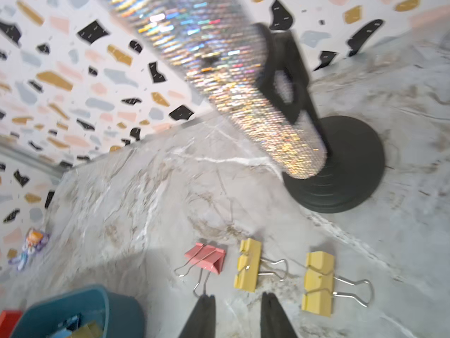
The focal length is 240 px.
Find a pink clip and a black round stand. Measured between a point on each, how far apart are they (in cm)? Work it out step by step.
Pink clip: at (204, 255), depth ~ 30.1 cm
Black round stand: at (345, 183), depth ~ 24.3 cm
Offset across the image ~ 17.7 cm
Depth offset = 30.1 - 24.3 = 5.8 cm
Distance = sqrt(offset across the image**2 + depth offset**2) = sqrt(17.7**2 + 5.8**2) = 18.6 cm
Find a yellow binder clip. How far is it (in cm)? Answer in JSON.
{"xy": [319, 278], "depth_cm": 21.6}
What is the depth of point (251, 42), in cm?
10.8
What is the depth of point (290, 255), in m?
0.261
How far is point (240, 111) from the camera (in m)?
0.133
